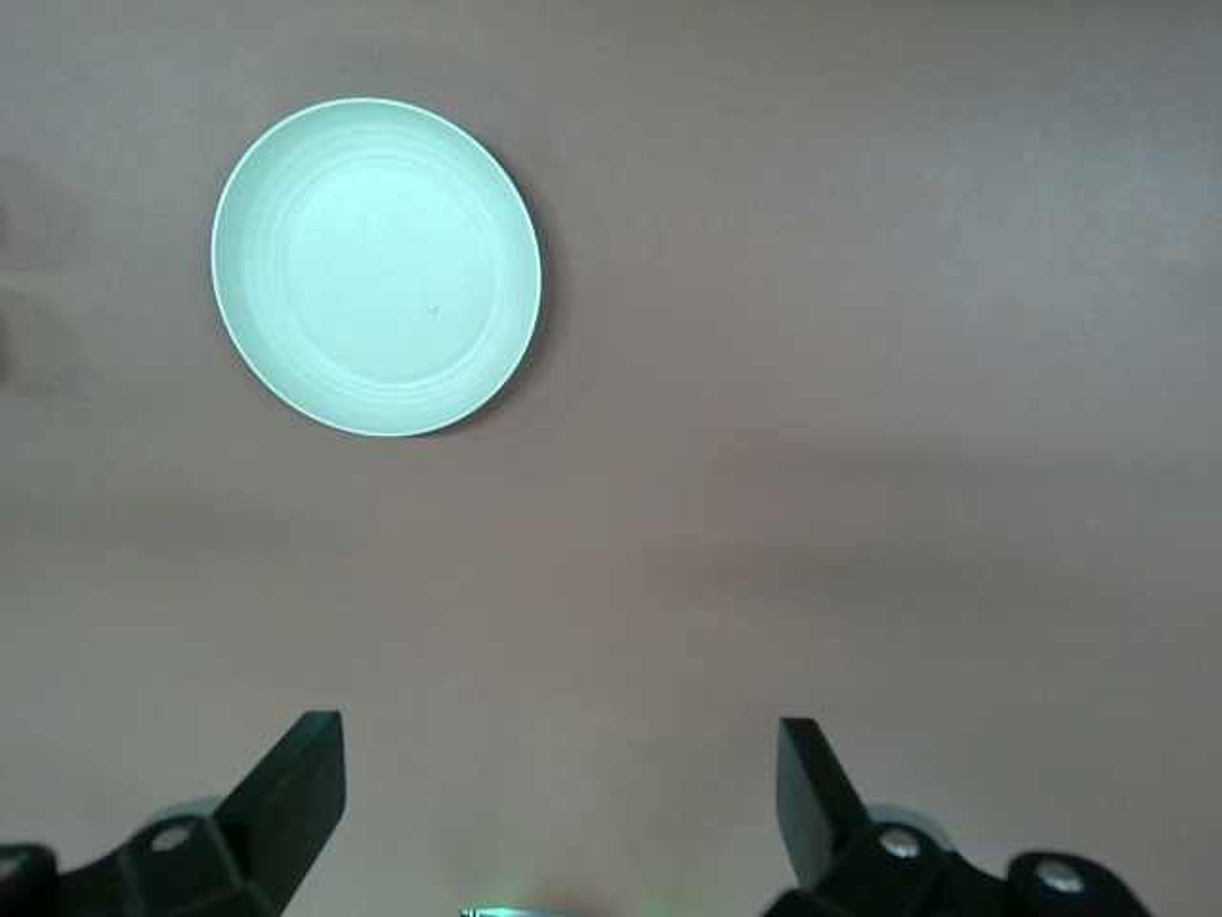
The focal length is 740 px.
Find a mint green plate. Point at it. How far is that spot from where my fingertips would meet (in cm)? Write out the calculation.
Where the fingertips would meet: pixel (567, 730), depth ≈ 16.4 cm
Mint green plate: pixel (379, 276), depth ≈ 52.7 cm
Ahead = object depth - fingertip depth = 52.7 - 16.4 = 36.3 cm
Right of the fingertips ≈ -15.8 cm
Down from the fingertips ≈ -19.2 cm
Straight-line distance = √(ahead² + right² + down²) = √(36.3² + (-15.8)² + (-19.2)²) = 44.0 cm
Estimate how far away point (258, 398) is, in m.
0.553
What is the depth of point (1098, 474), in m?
0.568
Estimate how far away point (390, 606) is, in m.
0.596
